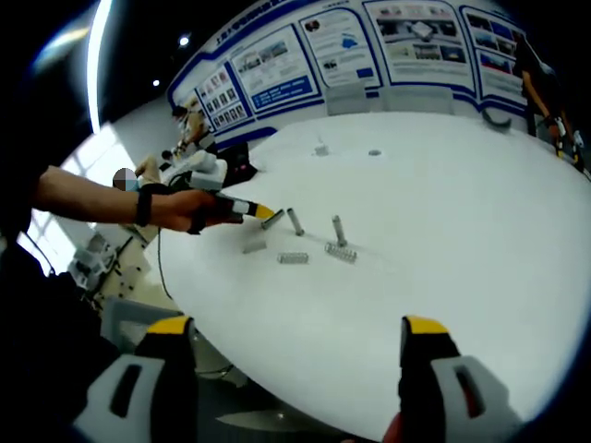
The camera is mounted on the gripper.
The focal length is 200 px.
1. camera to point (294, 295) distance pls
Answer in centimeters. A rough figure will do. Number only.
27
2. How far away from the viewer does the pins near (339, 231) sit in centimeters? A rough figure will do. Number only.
29
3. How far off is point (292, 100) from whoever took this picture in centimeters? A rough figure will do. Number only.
213
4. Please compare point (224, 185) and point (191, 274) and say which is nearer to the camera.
point (191, 274)
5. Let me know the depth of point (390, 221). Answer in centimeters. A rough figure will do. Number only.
31
